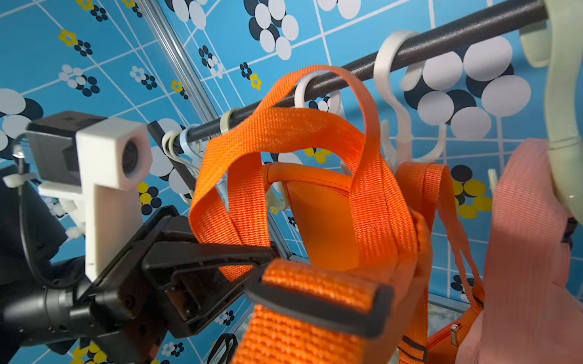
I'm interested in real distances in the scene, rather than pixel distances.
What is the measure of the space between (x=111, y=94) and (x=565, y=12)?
79.0 cm

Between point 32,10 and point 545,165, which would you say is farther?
point 32,10

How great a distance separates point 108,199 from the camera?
152mm

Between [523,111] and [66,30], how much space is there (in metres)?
0.883

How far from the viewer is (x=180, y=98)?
773 mm

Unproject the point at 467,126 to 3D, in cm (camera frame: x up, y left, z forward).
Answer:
(7.9, -27.5, 42.3)

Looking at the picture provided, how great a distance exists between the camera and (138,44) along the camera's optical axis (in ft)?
2.304

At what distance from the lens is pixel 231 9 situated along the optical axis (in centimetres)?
57.4

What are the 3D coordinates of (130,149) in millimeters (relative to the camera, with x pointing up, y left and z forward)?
(17, 90, 149)

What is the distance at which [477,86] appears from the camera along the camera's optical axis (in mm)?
390

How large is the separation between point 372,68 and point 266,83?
1.501ft

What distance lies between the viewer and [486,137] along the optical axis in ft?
1.363

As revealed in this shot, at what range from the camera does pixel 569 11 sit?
137 millimetres

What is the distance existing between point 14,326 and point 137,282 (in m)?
0.121

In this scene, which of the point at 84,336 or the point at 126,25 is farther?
the point at 126,25

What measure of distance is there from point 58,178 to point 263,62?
1.703 ft

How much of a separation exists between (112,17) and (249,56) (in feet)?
1.184

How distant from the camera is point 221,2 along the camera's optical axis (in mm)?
582

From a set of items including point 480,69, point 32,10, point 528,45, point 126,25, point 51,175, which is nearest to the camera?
point 51,175

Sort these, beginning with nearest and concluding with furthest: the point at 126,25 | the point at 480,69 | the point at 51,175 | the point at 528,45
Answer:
the point at 51,175 < the point at 528,45 < the point at 480,69 < the point at 126,25

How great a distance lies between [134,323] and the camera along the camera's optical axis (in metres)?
0.146

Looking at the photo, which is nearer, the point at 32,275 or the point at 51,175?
the point at 51,175

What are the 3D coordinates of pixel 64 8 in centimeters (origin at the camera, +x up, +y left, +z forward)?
(35.4, 50.2, 60.6)
